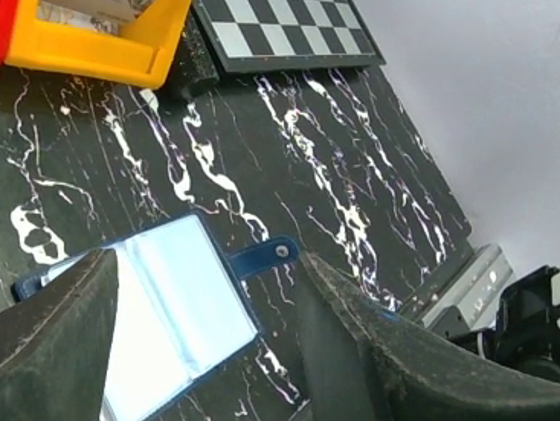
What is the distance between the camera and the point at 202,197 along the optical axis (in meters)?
0.447

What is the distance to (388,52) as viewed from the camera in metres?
0.798

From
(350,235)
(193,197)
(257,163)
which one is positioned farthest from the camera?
(350,235)

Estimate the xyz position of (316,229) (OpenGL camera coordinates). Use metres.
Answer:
(0.031, -0.017, -0.540)

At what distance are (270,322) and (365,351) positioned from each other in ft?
1.200

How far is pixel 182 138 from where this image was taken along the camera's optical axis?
0.456 metres

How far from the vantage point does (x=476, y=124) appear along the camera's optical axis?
76.8 cm

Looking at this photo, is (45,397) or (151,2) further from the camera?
(151,2)

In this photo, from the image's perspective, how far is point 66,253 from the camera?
0.342 m

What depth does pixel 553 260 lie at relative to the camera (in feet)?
2.549

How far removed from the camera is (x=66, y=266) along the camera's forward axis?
323 millimetres

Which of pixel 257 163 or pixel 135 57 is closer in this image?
pixel 135 57

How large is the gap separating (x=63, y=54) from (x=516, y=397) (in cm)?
34.7

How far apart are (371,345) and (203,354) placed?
0.302 meters

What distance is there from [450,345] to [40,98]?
1.132 ft

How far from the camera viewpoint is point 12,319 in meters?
0.093

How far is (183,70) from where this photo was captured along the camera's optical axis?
451 millimetres

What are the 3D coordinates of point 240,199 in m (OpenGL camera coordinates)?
(-0.033, 0.009, -0.478)

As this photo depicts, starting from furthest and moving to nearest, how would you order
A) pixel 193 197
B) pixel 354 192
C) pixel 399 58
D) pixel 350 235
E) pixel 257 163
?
pixel 399 58 → pixel 354 192 → pixel 350 235 → pixel 257 163 → pixel 193 197

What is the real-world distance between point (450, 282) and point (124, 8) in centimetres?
47.1

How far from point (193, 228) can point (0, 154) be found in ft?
0.449

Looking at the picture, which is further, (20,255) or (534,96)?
(534,96)

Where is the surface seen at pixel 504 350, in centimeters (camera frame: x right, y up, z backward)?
(17.6, -11.0, -49.7)
